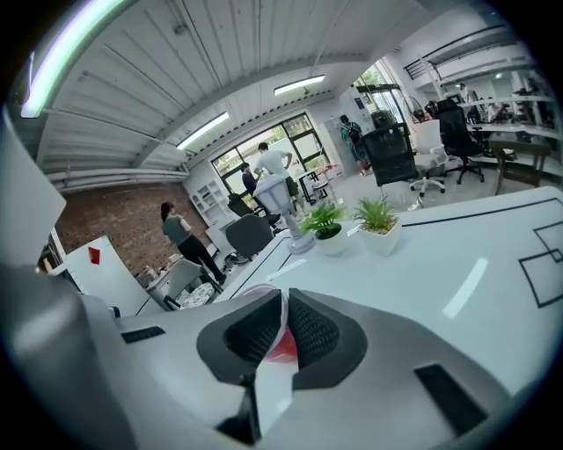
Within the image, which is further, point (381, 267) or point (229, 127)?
point (229, 127)

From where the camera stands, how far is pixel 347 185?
3.054 metres

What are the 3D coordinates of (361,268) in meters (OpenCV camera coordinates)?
(0.121, 0.065, 0.180)

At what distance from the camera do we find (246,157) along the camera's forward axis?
12.767 feet

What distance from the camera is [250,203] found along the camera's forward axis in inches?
158.17

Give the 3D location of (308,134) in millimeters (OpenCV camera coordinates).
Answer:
(892, -3072, 3950)

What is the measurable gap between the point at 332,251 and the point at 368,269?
0.222 ft

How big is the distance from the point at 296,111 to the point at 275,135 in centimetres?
109.9

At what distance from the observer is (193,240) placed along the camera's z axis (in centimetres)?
179.3

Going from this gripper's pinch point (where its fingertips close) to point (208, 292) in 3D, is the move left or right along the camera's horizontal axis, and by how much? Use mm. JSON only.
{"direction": "left", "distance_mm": 641}

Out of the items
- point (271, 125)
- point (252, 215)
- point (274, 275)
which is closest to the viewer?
point (274, 275)

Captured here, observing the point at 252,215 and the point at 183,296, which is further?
the point at 183,296

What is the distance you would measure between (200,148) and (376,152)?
13.835 ft

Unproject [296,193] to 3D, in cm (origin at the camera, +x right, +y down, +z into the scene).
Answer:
(29.0, -61.8, 253.0)

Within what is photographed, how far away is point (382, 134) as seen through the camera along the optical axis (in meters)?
0.951

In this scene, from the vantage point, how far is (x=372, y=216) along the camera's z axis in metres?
0.169

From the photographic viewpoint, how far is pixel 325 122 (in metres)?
3.195

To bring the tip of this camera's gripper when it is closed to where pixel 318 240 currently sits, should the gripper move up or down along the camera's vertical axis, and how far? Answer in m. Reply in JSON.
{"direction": "up", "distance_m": 0.027}

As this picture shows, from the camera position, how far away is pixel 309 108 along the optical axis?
3.434 metres

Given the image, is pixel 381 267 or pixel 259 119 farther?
pixel 259 119

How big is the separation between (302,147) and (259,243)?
403.0 centimetres

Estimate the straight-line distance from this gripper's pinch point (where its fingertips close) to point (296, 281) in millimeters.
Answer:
135

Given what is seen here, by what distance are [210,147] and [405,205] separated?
4.739 meters

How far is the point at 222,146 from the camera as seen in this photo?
349.9cm

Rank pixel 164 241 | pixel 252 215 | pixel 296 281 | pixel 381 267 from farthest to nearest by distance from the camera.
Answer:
pixel 164 241 > pixel 252 215 > pixel 296 281 > pixel 381 267

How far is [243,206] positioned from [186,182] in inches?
115.46

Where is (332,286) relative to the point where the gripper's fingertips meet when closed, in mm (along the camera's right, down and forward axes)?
(82, 39, 76)
